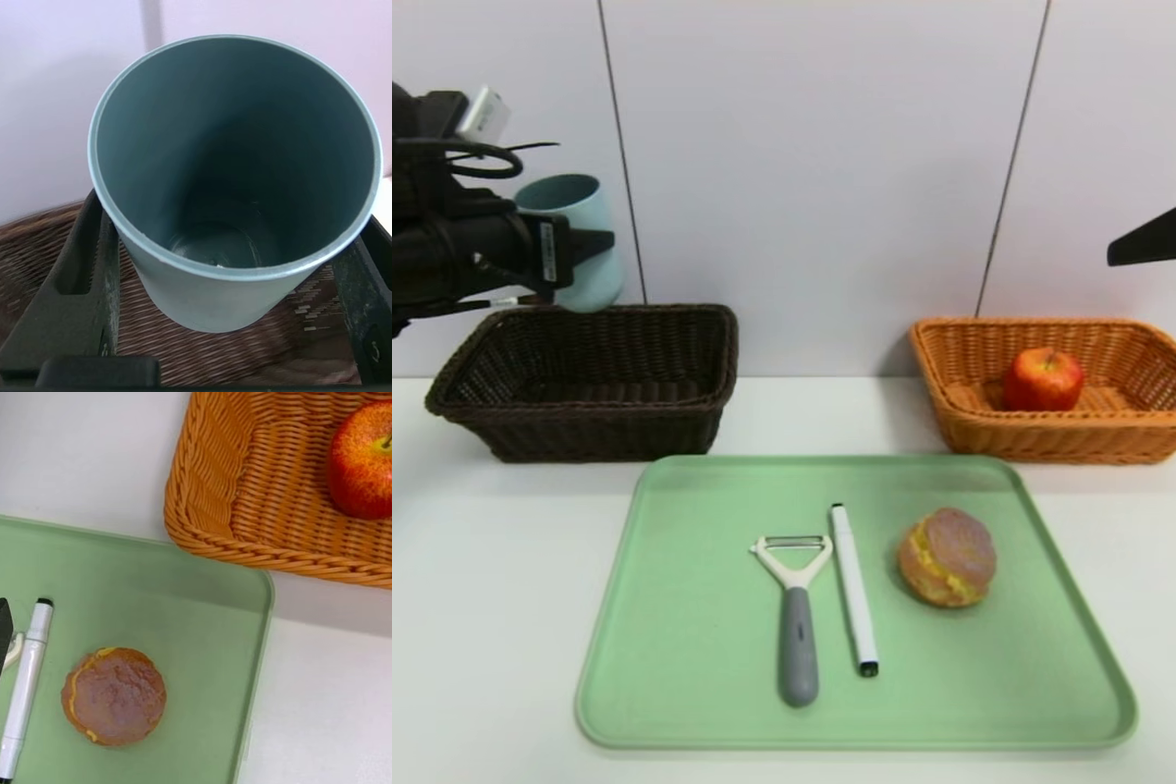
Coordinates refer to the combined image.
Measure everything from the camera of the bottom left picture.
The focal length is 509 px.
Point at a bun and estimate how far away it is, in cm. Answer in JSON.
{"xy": [112, 695], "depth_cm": 35.4}
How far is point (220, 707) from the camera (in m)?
0.40
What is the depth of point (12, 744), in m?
0.40
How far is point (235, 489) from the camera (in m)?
0.43
